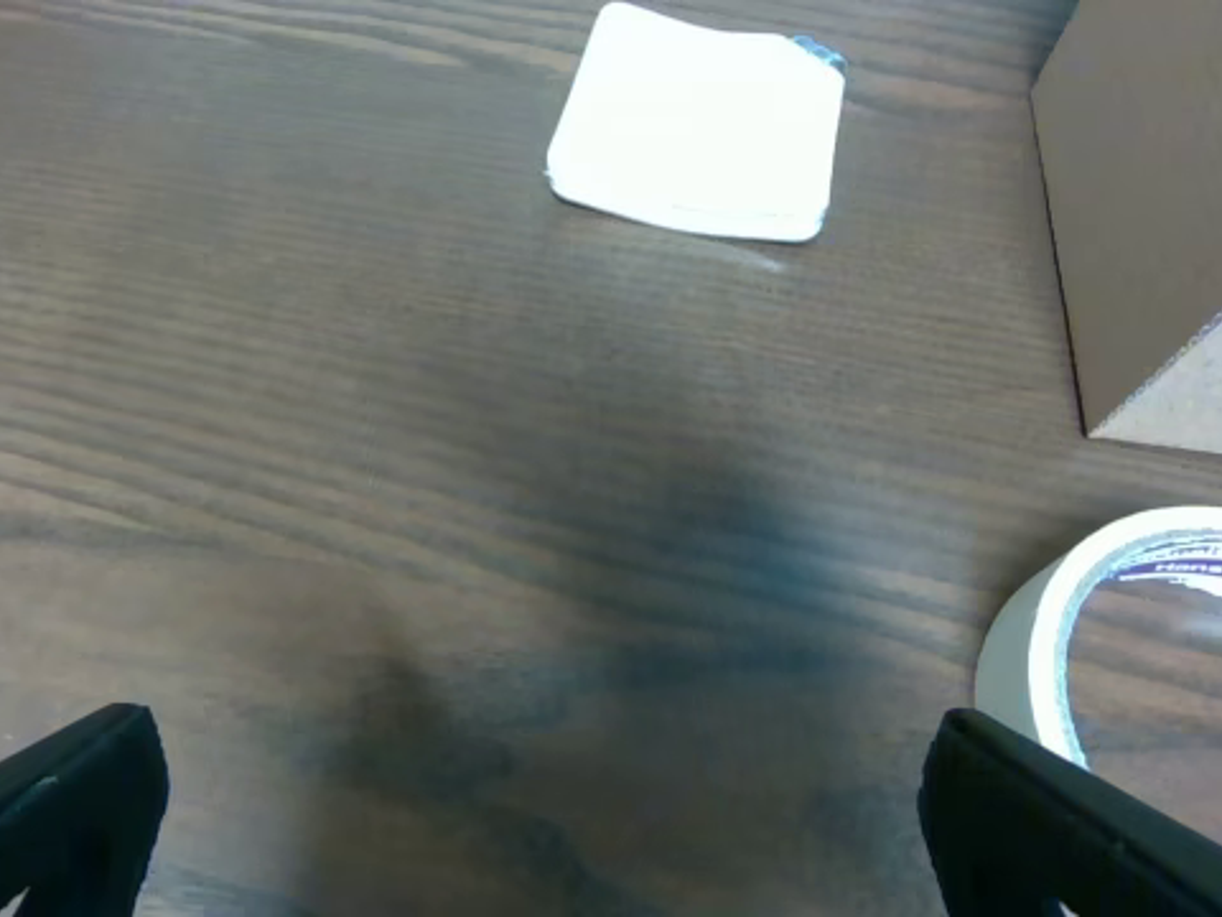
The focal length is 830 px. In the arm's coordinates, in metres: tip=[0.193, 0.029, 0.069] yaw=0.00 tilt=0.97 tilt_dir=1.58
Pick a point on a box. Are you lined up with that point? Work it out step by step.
Box: pixel (1187, 90)
Spot straight below the gripper: (533, 828)
Gap right in the image ≈ 0.139 m
Gap up in the image ≈ 0.139 m
Image right, in the arm's axes = (cos(yaw), sin(yaw)) = (cos(0.00), sin(0.00)) = (1.000, 0.000)
Image up, in the arm's axes = (-sin(yaw), cos(yaw)) = (0.000, 1.000)
Move = gap right * image right + gap up * image up = 0.139 * (1.000, 0.000) + 0.139 * (0.000, 1.000) = (0.139, 0.139) m
Target = tip + move = (0.193, 0.029) + (0.139, 0.139) = (0.332, 0.168) m
Length of the move = sqrt(0.139^2 + 0.139^2) = 0.197 m
Lined up (within 0.02 m)? 0.197 >= 0.02, so no
